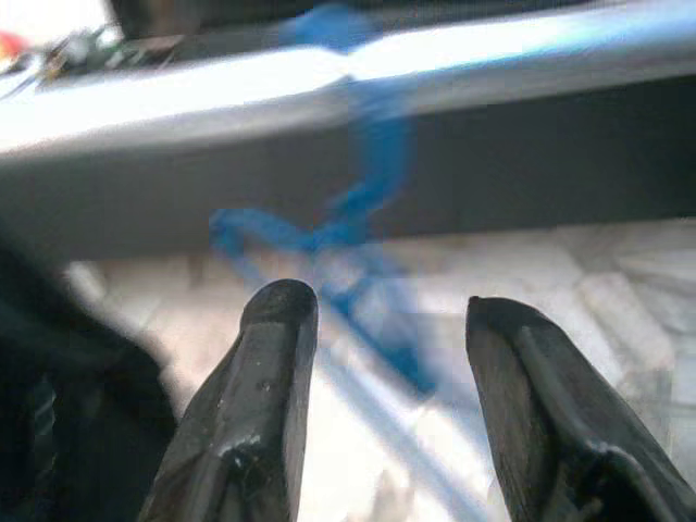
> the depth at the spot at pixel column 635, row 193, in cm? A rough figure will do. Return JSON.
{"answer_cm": 89}
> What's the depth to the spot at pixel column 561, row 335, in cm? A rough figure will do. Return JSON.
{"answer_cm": 8}
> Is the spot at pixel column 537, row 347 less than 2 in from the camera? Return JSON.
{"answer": false}
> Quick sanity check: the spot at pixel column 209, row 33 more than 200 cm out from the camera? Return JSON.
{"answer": false}
